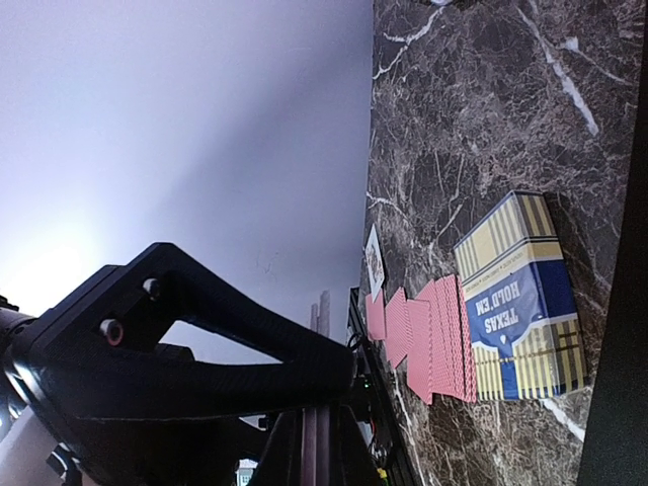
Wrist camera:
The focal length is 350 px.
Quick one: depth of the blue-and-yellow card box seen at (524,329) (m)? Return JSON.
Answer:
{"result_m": 0.127}
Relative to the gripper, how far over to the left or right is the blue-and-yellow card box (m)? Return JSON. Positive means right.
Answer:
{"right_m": 0.089}
